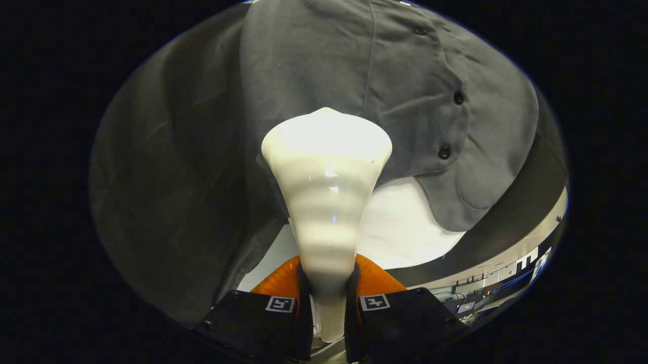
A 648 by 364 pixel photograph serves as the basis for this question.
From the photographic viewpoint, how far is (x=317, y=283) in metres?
0.09

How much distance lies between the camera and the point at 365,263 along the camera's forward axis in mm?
113

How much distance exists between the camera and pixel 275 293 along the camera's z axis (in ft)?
0.23

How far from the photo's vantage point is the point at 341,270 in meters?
0.10

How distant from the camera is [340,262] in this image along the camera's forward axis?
0.10 meters

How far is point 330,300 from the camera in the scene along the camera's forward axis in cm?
8.9

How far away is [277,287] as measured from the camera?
79mm

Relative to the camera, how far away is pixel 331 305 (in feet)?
0.29
